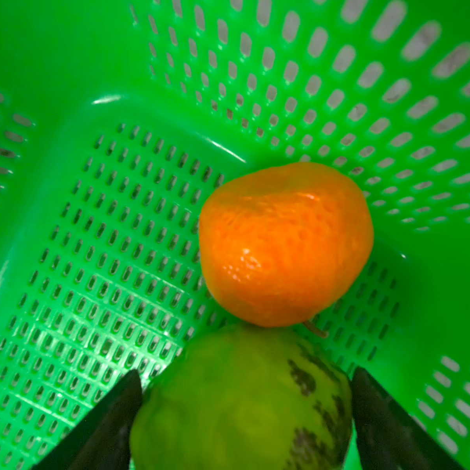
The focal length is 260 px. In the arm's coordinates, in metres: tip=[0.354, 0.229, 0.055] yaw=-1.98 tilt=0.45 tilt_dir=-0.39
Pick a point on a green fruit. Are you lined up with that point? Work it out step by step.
Green fruit: at (241, 404)
Going straight down, the gripper lands at: (248, 383)
Gap right in the image ≈ -0.001 m
Gap up in the image ≈ 0.008 m (as if seen from straight overhead; perspective puts the point's pixel below the landing spot)
Image right, in the arm's axes = (cos(yaw), sin(yaw)) = (cos(-1.98), sin(-1.98)) = (-0.398, -0.917)
Image up, in the arm's axes = (-sin(yaw), cos(yaw)) = (0.917, -0.398)
Move = gap right × image right + gap up × image up = -0.001 × (-0.398, -0.917) + 0.008 × (0.917, -0.398) = (0.008, -0.002) m
New position = tip + move = (0.354, 0.229) + (0.008, -0.002) = (0.362, 0.227) m
Distance to move = √(0.008² + (-0.002)²) = 0.008 m
Lined up (within 0.02 m)? 0.008 < 0.02, so yes
